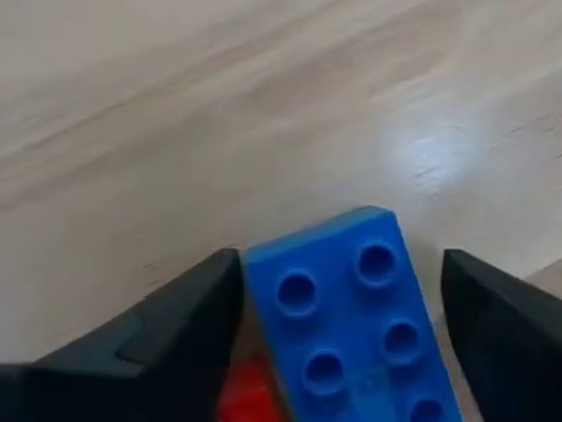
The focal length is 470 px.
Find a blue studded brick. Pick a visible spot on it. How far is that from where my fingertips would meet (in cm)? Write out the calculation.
Where the fingertips would meet: pixel (345, 273), depth: about 11.0 cm
Blue studded brick: pixel (357, 340), depth: about 8.7 cm
Forward = object depth - fingertip depth = 8.7 - 11.0 = -2.3 cm
Right of the fingertips: about 0.0 cm
Down from the fingertips: about 0.8 cm
Straight-line distance = sqrt(forward^2 + right^2 + down^2) = sqrt((-2.3)^2 + 0.0^2 + 0.8^2) = 2.4 cm
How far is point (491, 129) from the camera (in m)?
0.108
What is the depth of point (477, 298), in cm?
8.8
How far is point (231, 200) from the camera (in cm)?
10.3
